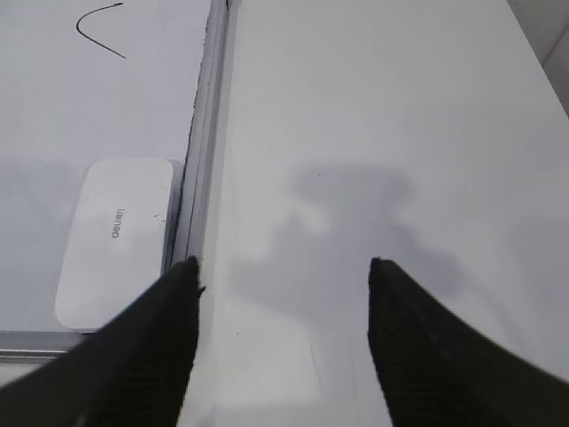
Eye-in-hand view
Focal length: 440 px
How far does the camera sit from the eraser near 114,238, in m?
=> 0.287 meters
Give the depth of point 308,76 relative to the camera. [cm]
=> 45.1 centimeters
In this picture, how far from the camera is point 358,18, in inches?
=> 20.1 inches
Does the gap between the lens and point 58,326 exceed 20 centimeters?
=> yes
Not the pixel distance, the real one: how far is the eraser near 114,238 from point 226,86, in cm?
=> 20.7 centimeters
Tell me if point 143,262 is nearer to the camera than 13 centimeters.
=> no
